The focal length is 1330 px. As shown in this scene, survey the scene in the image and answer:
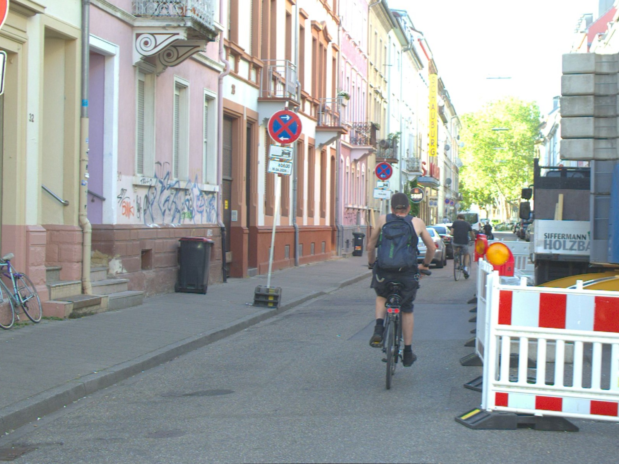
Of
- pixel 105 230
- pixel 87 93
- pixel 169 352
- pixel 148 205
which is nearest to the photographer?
pixel 169 352

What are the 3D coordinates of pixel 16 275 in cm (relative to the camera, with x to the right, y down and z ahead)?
(-371, 55, 1685)

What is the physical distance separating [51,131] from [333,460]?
1009 centimetres

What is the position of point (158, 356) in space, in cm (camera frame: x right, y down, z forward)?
(-165, 135, 1453)

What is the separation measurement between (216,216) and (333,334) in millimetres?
9969

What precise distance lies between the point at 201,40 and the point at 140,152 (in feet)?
8.72

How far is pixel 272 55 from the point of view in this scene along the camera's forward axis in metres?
33.4

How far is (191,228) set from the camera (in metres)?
25.2

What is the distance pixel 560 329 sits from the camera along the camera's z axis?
31.2 ft

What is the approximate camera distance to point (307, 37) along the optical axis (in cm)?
3891

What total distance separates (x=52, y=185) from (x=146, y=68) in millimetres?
5026

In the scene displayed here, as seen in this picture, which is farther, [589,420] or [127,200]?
[127,200]

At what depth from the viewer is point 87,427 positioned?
1022 centimetres

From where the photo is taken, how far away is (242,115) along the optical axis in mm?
30951

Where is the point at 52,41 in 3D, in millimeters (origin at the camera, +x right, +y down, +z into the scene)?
(-3393, -2491, 17526)

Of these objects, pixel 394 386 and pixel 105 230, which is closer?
pixel 394 386

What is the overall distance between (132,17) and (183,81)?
357 cm

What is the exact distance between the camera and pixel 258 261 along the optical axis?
32.5 meters

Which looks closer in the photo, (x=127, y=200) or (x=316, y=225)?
(x=127, y=200)

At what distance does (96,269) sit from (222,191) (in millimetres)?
9064

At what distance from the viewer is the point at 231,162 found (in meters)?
28.7

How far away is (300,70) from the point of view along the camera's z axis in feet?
109

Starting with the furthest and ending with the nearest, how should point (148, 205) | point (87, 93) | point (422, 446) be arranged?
point (148, 205) → point (87, 93) → point (422, 446)
